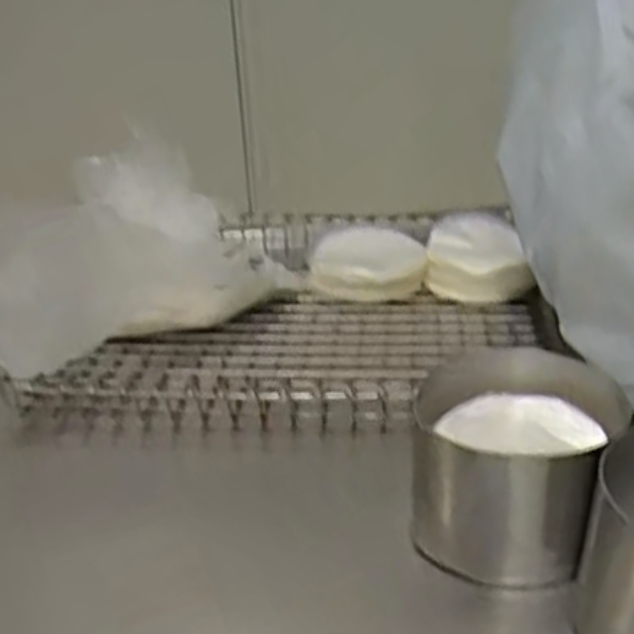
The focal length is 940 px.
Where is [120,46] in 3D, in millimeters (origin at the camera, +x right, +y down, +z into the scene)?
(-142, -196, 715)

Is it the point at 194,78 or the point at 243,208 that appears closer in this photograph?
the point at 194,78

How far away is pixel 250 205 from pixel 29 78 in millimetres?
531

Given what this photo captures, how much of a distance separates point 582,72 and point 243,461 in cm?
41.0

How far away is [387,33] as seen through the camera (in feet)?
3.54

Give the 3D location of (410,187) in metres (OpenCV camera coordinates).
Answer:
(0.137, -0.189, 1.386)

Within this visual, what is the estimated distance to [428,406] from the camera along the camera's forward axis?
678 mm

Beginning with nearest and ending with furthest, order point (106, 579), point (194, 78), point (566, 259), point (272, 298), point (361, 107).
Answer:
1. point (106, 579)
2. point (566, 259)
3. point (194, 78)
4. point (272, 298)
5. point (361, 107)

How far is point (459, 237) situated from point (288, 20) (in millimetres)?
311

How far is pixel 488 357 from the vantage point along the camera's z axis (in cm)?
68.2

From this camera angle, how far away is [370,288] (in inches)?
40.14

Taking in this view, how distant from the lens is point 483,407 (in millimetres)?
674

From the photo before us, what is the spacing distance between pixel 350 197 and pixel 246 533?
703mm

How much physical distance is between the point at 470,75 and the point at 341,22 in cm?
34.5

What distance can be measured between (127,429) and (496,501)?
356 millimetres

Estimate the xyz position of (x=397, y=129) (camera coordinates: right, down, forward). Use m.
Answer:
(0.108, -0.248, 1.269)

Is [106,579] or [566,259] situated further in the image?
[566,259]

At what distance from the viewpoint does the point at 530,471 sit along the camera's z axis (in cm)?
58.1

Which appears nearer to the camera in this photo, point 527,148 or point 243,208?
point 527,148

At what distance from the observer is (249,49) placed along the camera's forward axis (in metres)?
0.89

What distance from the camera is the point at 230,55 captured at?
34.06 inches

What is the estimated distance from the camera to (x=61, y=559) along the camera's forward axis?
2.213ft

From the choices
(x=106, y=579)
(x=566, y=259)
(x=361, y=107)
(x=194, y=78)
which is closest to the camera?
(x=106, y=579)
